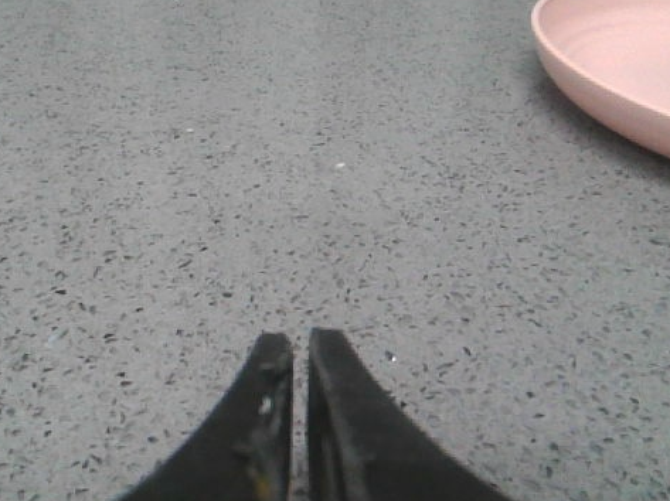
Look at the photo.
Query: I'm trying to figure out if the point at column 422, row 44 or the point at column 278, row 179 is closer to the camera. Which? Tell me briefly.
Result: It's the point at column 278, row 179.
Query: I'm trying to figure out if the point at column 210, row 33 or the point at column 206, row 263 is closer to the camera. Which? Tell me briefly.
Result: It's the point at column 206, row 263.
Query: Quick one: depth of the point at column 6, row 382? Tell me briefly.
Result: Maybe 167 mm.
